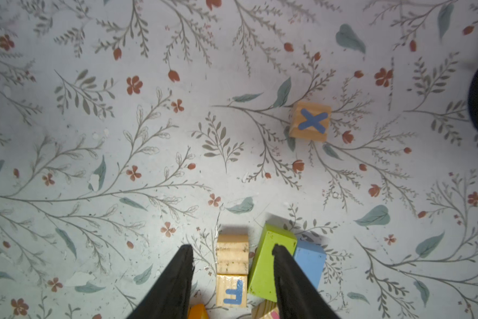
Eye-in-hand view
(1) In this photo, which way should my eyes move to go from the wooden cube at (311, 114) to the natural-wood cube at (232, 244), right or left?
[A] right
[B] left
Solution: [B]
(2) Copying the photo's arrangement of the wooden cube at (311, 114) and the natural-wood cube at (232, 244) onto a shelf, which side would the wooden cube at (311, 114) occupy, left or right?
[A] left
[B] right
Solution: [B]
(3) If the robot collected items in top-down order as shown in the photo, which of the green block at (260, 288) or the wooden cube at (311, 114) would be collected later?
[A] the wooden cube
[B] the green block
Solution: [B]
